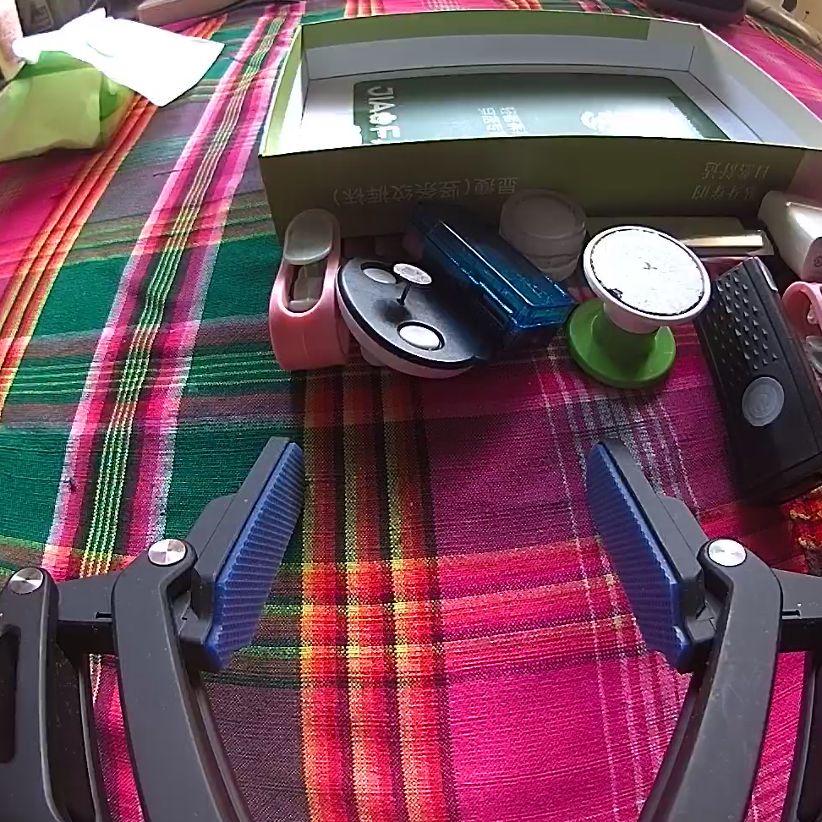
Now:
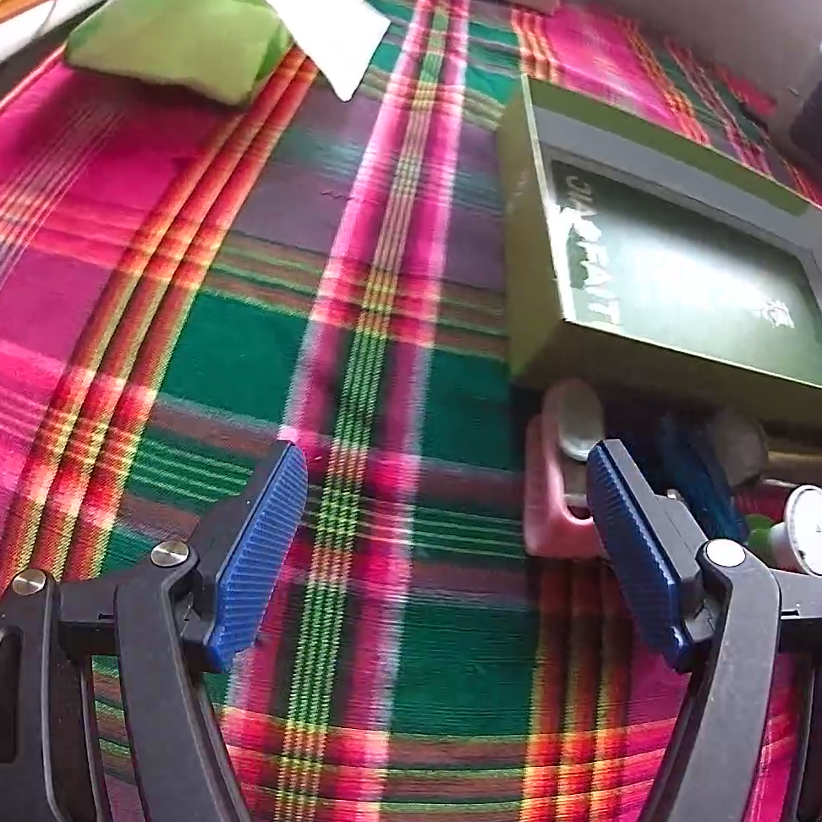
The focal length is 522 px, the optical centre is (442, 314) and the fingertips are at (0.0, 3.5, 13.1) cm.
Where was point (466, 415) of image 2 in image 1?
[247, 281]
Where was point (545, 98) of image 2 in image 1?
[330, 37]
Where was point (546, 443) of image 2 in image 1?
[281, 268]
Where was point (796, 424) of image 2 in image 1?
[660, 200]
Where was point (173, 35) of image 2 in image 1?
[36, 115]
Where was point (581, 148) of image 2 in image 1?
[380, 64]
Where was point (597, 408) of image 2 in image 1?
[330, 224]
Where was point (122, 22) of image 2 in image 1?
[1, 121]
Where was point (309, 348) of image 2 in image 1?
[128, 274]
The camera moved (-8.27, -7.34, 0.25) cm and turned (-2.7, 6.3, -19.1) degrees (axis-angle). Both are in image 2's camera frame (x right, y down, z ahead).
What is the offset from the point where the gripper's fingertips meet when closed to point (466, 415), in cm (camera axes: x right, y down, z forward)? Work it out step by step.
Match in image 1: (247, 281)
Lens distortion: small
Without the rotation = (247, 281) rotated by (2.7, -6.3, 19.1) degrees = (205, 179)
Disparity in x = 205 - 466 = -261 px
Pixels from centre = 205 - 442 = -237 px
Depth = (focal length * move right - pixels from centre * move ahead) / disparity = (522 * (-8.27) - (-237) * 0.25) / (-261) = (-4316.94 - (-59.25)) / (-261) = -4257.69 / (-261) = 16.3 cm
Right of the camera = (x - centre x) * depth / focal length = (466 - 442) * 16.3 / 522 = 0.7 cm
Down from the camera = (y - centre y) * depth / focal length = (415 - 314) * 16.3 / 522 = 3.2 cm
Offset = (right, down, depth) - fingertips = (0.7, 3.2, 16.3) - (0.0, 3.5, 13.1) = (0.7, -0.3, 3.2) cm
If I closed now, would that point be between the fingertips? no
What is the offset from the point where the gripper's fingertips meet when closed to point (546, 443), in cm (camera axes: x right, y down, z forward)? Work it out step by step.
Match in image 1: (281, 268)
Lens distortion: small
Without the rotation = (281, 268) rotated by (2.7, -6.3, 19.1) degrees = (245, 179)
Disparity in x = 245 - 546 = -301 px
Pixels from centre = 245 - 442 = -197 px
Depth = (focal length * move right - pixels from centre * move ahead) / disparity = (522 * (-8.27) - (-197) * 0.25) / (-301) = (-4316.94 - (-49.25)) / (-301) = -4267.69 / (-301) = 14.2 cm
Right of the camera = (x - centre x) * depth / focal length = (546 - 442) * 14.2 / 522 = 2.8 cm
Down from the camera = (y - centre y) * depth / focal length = (443 - 314) * 14.2 / 522 = 3.5 cm
Offset = (right, down, depth) - fingertips = (2.8, 3.5, 14.2) - (0.0, 3.5, 13.1) = (2.8, 0.0, 1.1) cm
If I closed now, would that point be between the fingertips? maybe
